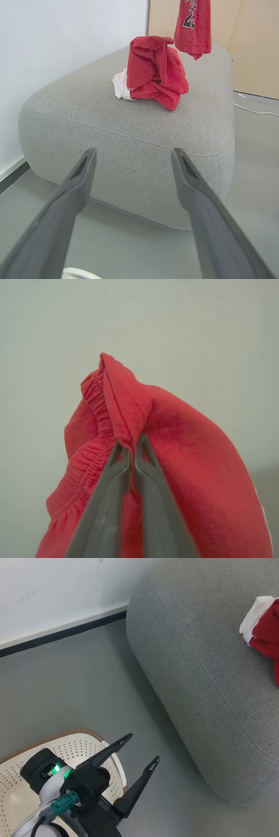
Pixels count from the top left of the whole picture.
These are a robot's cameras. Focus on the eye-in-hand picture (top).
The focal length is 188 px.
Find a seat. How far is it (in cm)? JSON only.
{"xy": [135, 135], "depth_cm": 39.4}
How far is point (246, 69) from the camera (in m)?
1.200
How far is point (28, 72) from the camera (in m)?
0.598
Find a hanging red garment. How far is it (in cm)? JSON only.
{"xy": [193, 26], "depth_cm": 27.0}
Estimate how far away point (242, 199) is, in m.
0.649
